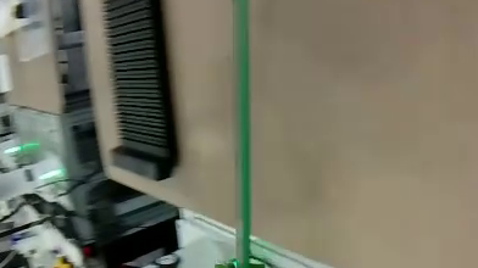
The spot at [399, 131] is 0 millimeters above the table.
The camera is 358 millimeters above the table.
